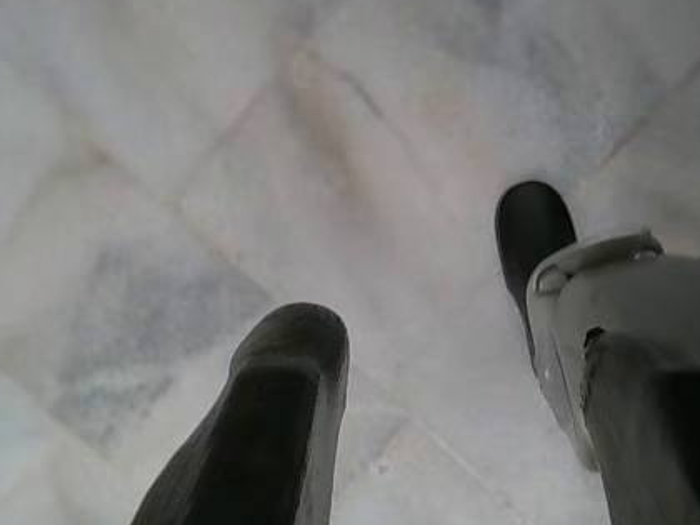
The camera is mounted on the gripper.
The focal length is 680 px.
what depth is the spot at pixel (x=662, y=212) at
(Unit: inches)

23.3 in.

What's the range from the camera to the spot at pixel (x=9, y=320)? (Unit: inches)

28.2 in.

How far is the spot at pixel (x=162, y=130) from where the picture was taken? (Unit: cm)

67.3 cm.

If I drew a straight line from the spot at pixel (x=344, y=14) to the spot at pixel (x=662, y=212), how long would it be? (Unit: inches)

13.5 in.

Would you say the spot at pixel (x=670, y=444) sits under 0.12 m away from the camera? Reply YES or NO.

YES.

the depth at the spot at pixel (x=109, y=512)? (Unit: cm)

71.5 cm.

